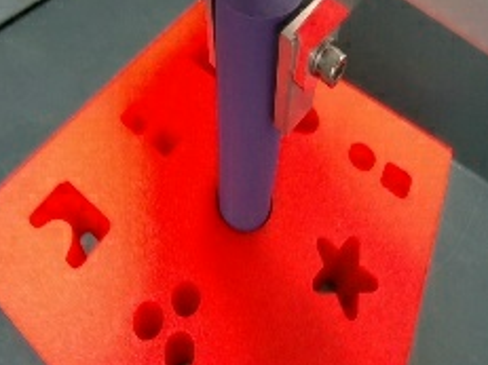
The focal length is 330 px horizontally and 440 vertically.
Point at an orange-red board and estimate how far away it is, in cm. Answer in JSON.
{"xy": [174, 309], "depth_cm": 17.3}
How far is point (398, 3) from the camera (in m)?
0.287
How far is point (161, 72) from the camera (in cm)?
25.3
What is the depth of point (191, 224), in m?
0.193
